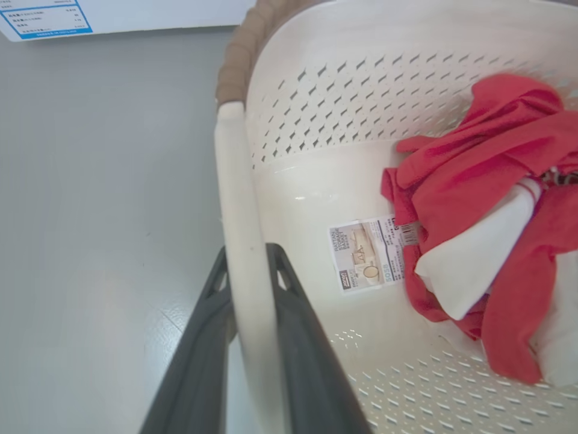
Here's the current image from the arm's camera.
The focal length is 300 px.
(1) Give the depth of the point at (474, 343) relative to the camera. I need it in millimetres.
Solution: 233 millimetres.
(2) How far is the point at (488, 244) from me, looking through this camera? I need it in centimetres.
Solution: 19.3 centimetres.
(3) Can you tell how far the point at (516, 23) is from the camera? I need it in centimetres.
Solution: 17.6 centimetres.
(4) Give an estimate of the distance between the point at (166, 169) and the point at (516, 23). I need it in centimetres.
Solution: 29.9 centimetres.
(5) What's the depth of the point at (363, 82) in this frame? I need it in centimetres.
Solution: 19.6 centimetres.
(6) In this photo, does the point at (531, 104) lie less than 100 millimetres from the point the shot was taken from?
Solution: No.
